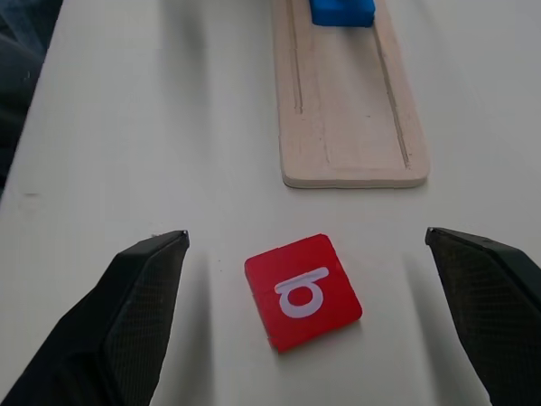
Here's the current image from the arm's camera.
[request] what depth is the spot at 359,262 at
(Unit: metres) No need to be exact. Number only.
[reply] 0.14
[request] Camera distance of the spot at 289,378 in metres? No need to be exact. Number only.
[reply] 0.12
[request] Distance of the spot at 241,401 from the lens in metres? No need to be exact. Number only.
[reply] 0.11
